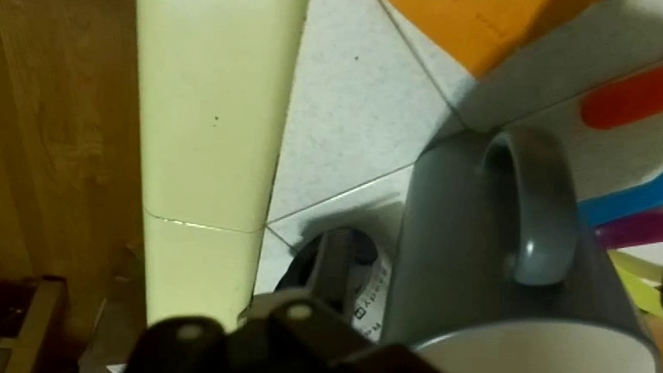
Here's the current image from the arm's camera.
Measured point to point, the point at (208,197) and the mug near (458,247) are 125 millimeters apart.
The mug near (458,247) has a depth from the camera of 203 millimeters.
In the comparison between the point at (208,197) and the point at (423,210), the closer to the camera is the point at (423,210).
Out of the point at (92,305) and the point at (328,36), the one further from the camera is the point at (92,305).
